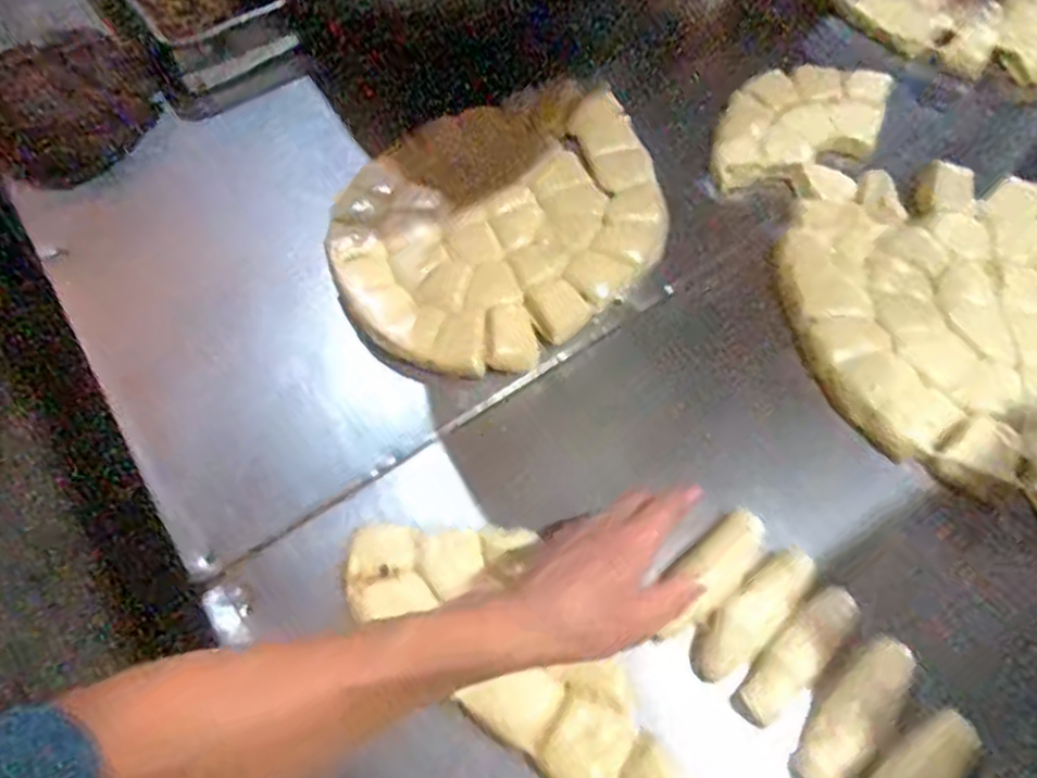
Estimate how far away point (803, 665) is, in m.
0.49
